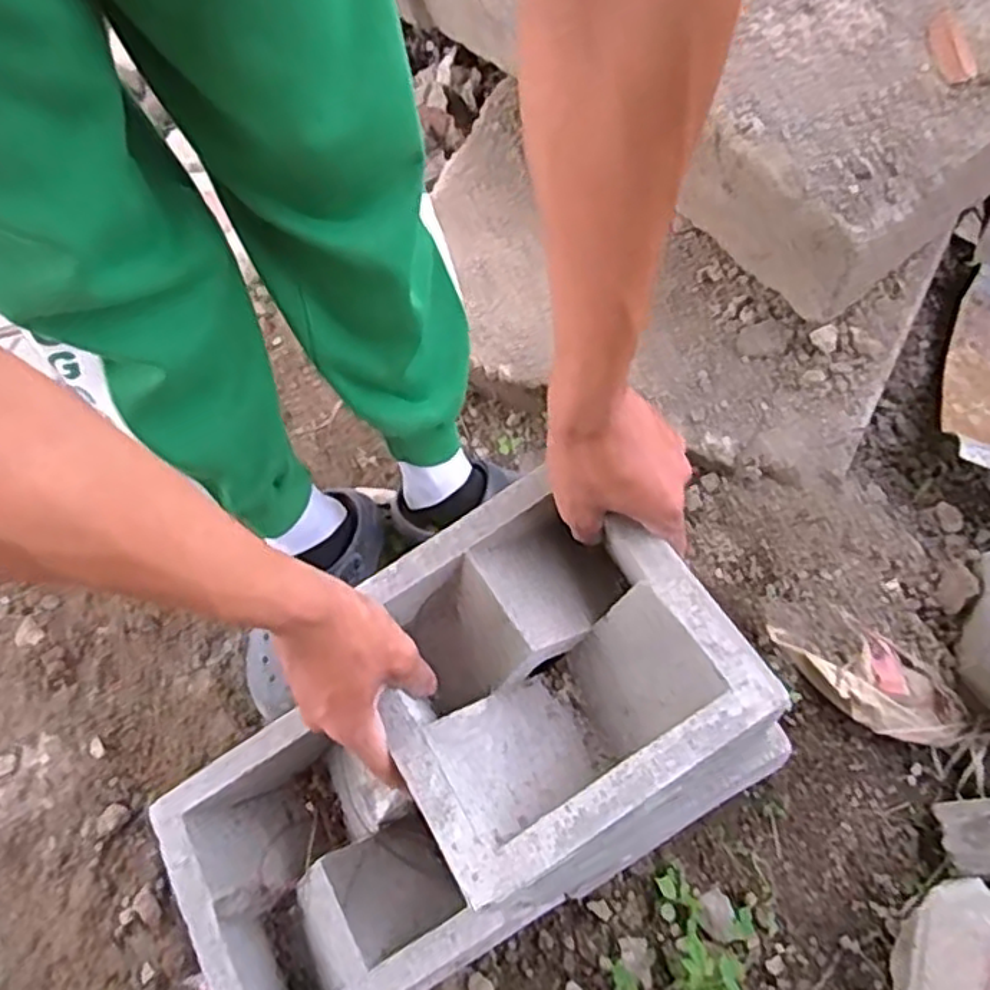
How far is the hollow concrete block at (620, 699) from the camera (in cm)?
48.8
